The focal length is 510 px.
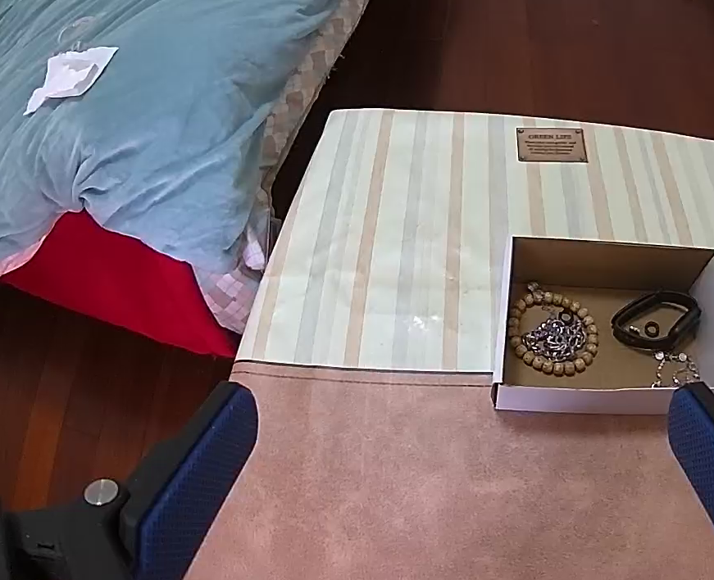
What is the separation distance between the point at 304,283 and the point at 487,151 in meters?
0.236

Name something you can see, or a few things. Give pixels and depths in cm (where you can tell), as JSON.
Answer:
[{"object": "wooden bead bracelet", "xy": [542, 360]}, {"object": "thin silver bracelet", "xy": [682, 367]}, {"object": "blue duvet", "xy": [128, 35], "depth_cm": 48.0}, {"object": "small table", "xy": [374, 501], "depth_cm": 36.6}, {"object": "open white cardboard box", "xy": [619, 400], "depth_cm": 31.5}, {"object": "black band", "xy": [657, 322]}]

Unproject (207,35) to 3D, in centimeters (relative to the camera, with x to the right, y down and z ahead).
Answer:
(-17.5, -26.7, 48.3)

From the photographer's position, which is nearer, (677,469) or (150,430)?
(677,469)

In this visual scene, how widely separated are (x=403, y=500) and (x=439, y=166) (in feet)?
1.082

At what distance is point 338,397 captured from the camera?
41.3 cm

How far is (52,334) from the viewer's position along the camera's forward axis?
107.3cm

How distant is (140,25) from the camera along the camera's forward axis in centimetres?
48.9

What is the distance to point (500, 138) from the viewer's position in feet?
1.676

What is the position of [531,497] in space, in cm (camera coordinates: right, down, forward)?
(12.4, 16.0, 34.0)

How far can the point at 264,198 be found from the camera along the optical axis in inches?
22.99

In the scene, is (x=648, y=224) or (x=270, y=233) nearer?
(x=648, y=224)

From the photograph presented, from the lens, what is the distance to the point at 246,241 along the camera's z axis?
1.846 ft

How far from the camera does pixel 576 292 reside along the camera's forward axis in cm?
40.6

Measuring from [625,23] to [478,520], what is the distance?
154.4 cm

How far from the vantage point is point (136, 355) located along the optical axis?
3.303 ft

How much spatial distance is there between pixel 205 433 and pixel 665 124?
1.301 m

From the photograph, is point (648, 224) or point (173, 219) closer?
point (648, 224)
